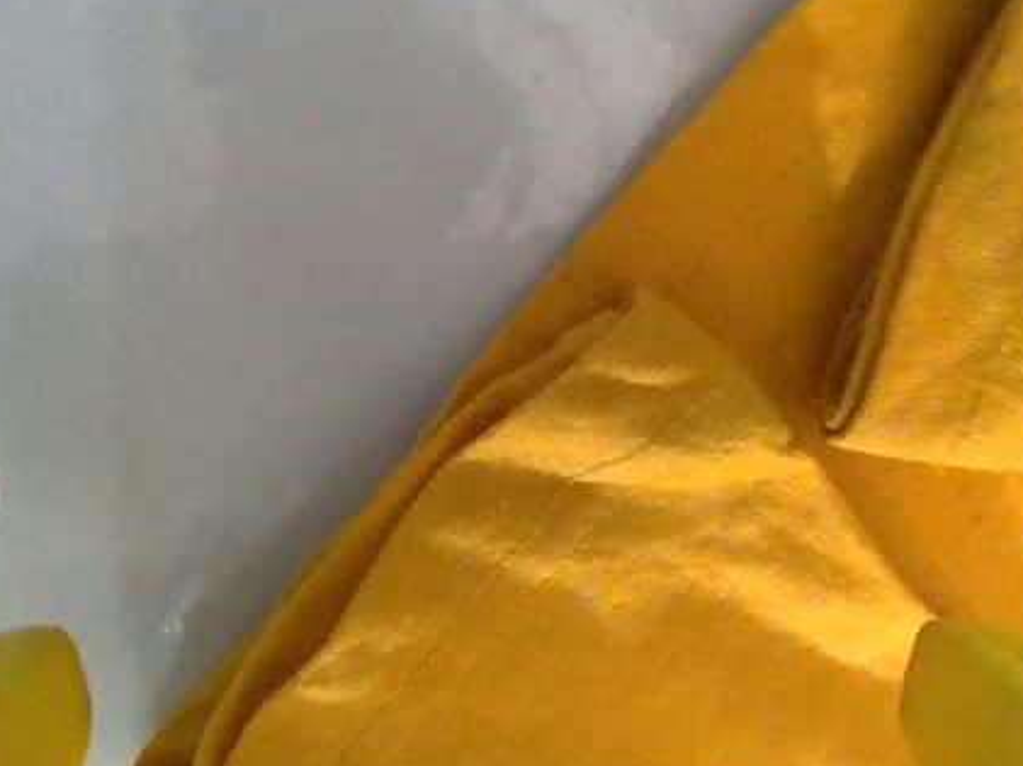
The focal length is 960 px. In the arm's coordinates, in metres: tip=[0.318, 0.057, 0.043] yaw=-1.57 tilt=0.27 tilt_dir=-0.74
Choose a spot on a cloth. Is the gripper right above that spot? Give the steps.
Cloth: pixel (591, 662)
Spot straight below the gripper: (462, 578)
Gap right in the image ≈ 0.016 m
Gap up in the image ≈ -0.015 m
Image right, in the arm's axes = (cos(yaw), sin(yaw)) = (cos(-1.57), sin(-1.57)) = (0.001, -1.000)
Image up, in the arm's axes = (-sin(yaw), cos(yaw)) = (1.000, 0.001)
Move = gap right × image right + gap up × image up = 0.016 × (0.001, -1.000) + (-0.015) × (1.000, 0.001) = (-0.015, -0.016) m
Target = tip + move = (0.318, 0.057) + (-0.015, -0.016) = (0.303, 0.041) m
Distance to move = √((-0.015)² + (-0.016)²) = 0.022 m
Lined up (within 0.02 m)? 0.022 ≥ 0.02, so no
